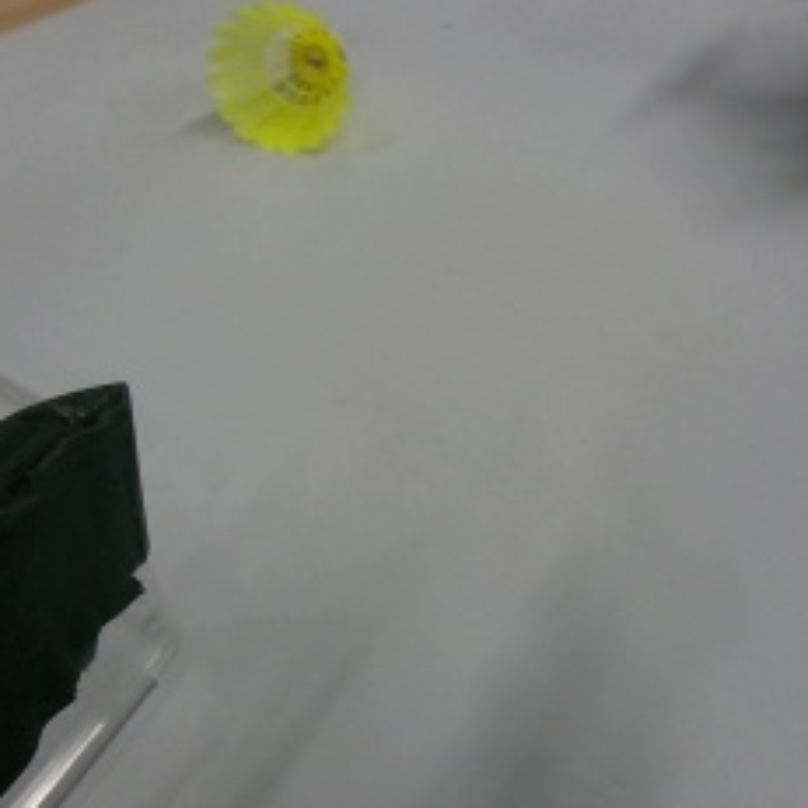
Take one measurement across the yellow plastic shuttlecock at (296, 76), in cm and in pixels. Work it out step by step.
Actual size ≈ 6.2 cm
Edges: (208, 76), (348, 76)
Size in pixels = 348 - 208 = 140 px
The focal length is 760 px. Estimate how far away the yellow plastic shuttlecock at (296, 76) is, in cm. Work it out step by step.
Distance = focal length · actual size / size in pixels = 760 · 6.2 / 140 = 33.7 cm
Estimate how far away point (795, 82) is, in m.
0.435
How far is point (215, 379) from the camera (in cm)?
25.5
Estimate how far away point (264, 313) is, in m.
0.278
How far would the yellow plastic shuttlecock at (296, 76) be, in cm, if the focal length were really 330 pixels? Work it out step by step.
Distance = focal length · actual size / size in pixels = 330 · 6.2 / 140 = 14.6 cm
